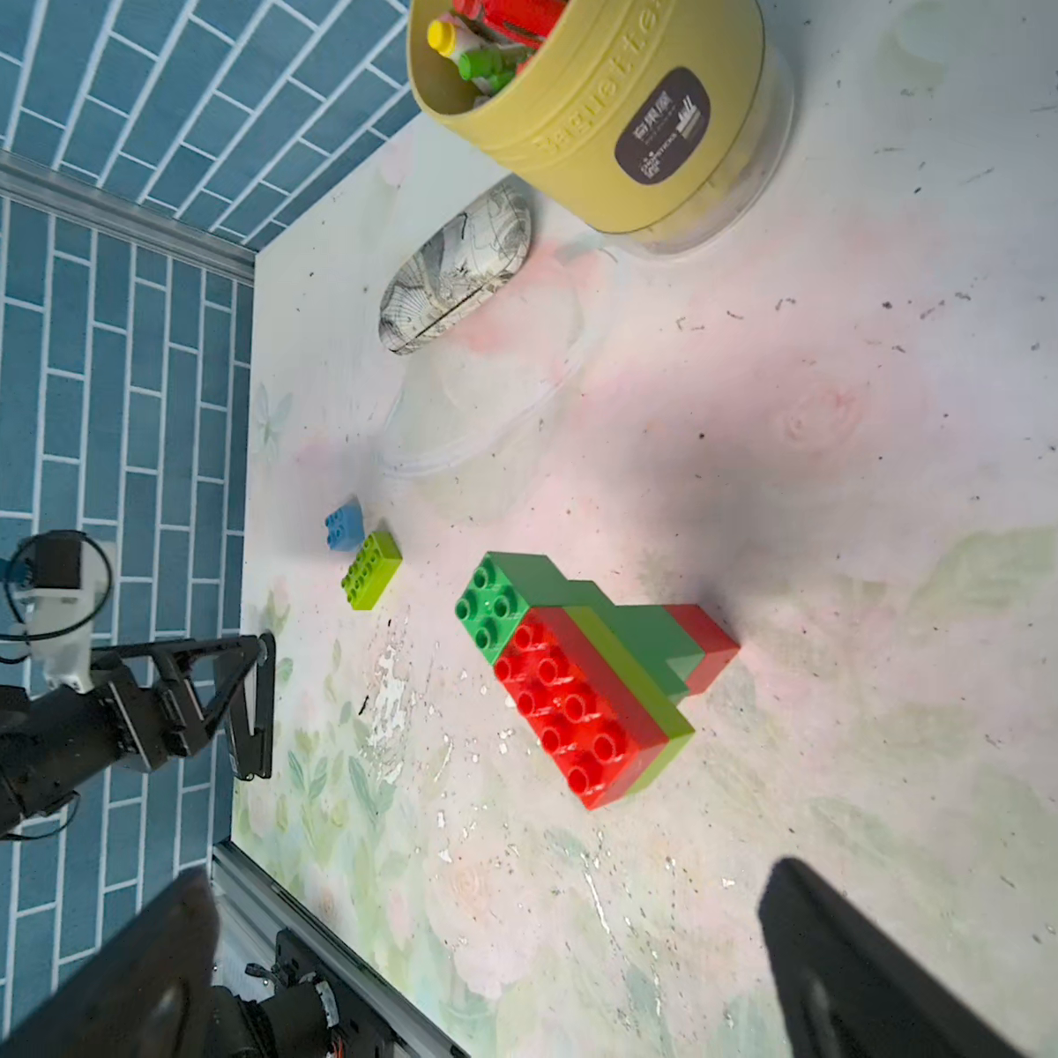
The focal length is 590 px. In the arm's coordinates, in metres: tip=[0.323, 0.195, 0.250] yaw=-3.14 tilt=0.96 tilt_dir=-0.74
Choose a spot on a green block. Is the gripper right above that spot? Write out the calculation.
Green block: pixel (377, 560)
Where the gripper would land: (883, 725)
Error right in the image ~ -0.370 m
Error up in the image ~ 0.091 m
Image right, in the arm's axes = (cos(yaw), sin(yaw)) = (cos(-3.14), sin(-3.14)) = (-1.000, -0.002)
Image up, in the arm's axes = (-sin(yaw), cos(yaw)) = (0.002, -1.000)
Move = error right * image right + error up * image up = -0.370 * (-1.000, -0.002) + 0.091 * (0.002, -1.000) = (0.370, -0.090) m
New position = tip + move = (0.323, 0.195) + (0.370, -0.090) = (0.693, 0.105) m
Distance to move = sqrt(0.370**2 + (-0.090)**2) = 0.381 m
Lined up (within 0.02 m)? 0.381 >= 0.02, so no
